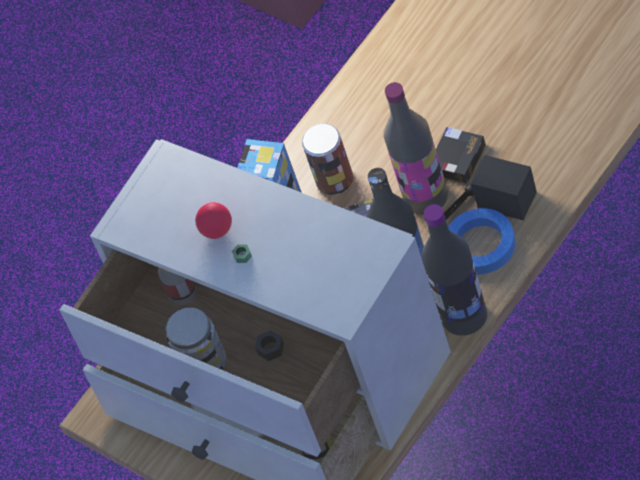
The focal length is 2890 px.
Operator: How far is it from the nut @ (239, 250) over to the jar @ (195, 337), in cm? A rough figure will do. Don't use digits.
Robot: fifteen centimetres
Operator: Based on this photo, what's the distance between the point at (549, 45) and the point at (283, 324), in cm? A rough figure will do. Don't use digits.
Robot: seventy-seven centimetres
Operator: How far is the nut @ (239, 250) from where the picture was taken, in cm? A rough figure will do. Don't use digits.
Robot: four hundred forty-two centimetres
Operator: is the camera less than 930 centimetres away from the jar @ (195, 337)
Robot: yes
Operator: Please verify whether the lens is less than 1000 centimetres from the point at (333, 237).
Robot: yes
